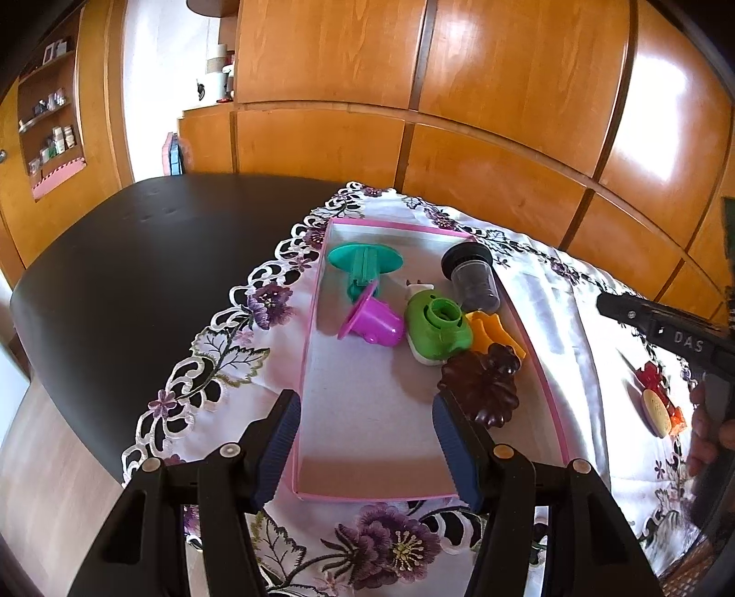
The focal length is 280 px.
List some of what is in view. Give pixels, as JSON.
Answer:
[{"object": "shallow pink-rimmed tray", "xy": [317, 294]}]

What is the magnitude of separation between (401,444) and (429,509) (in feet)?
0.167

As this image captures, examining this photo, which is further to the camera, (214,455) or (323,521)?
(323,521)

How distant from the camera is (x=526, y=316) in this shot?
0.291 metres

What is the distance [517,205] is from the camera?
462mm

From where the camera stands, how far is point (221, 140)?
0.496m

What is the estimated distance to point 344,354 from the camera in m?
0.225

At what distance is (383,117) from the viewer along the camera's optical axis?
0.414 m

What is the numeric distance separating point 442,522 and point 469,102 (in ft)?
1.849

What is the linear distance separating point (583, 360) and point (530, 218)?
1.113 feet

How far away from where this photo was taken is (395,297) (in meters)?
0.278

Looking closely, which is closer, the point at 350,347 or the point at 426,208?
the point at 350,347

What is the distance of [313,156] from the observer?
1.627ft

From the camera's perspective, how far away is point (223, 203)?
41.6 centimetres

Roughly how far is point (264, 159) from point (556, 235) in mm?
649

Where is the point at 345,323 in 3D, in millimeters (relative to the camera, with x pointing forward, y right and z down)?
(226, -16, 2)

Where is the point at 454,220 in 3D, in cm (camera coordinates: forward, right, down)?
(43.4, 14.8, -16.7)

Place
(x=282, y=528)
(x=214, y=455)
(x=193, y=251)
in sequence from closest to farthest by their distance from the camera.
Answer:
(x=214, y=455) < (x=282, y=528) < (x=193, y=251)
